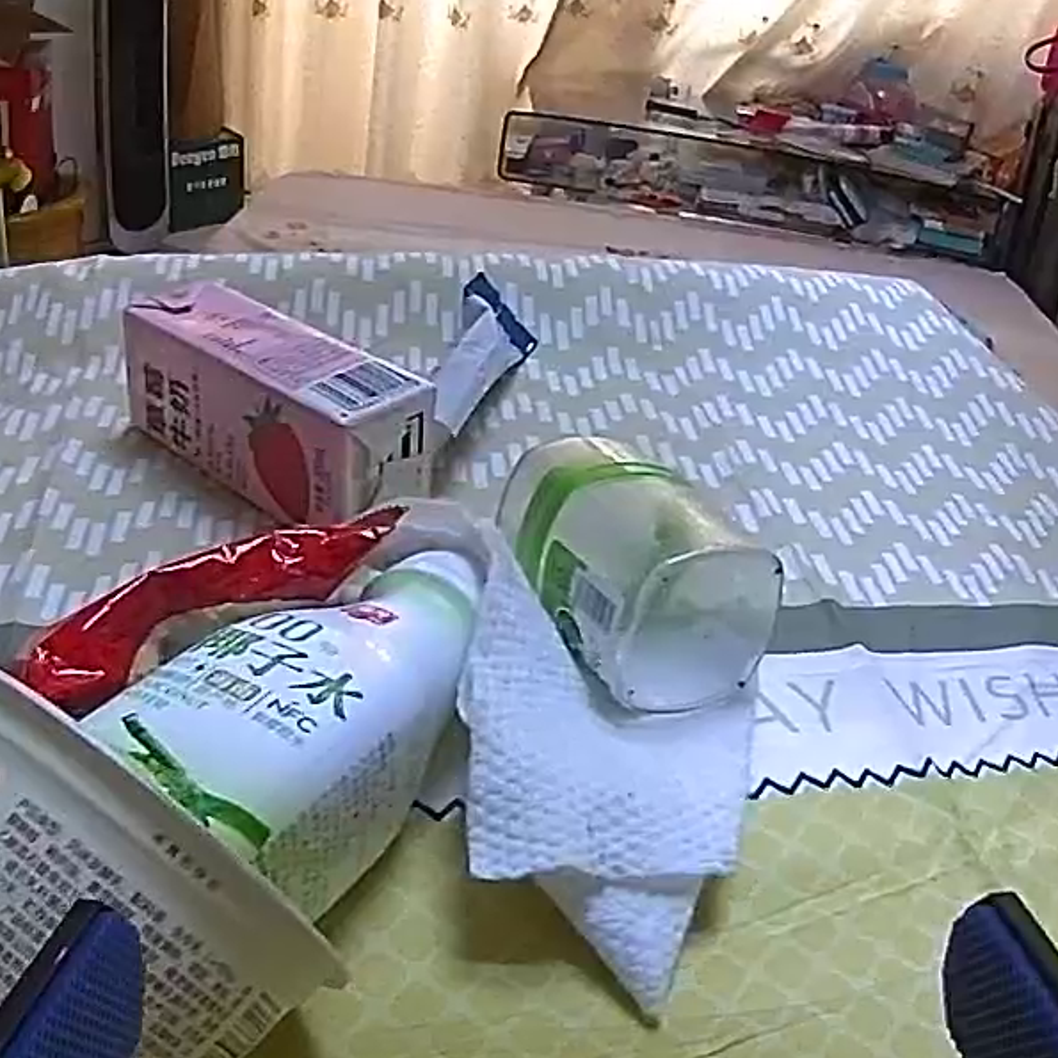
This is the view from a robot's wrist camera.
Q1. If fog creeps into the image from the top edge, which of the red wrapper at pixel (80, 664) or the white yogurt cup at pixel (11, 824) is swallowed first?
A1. the red wrapper

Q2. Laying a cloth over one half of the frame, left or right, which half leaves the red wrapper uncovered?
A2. right

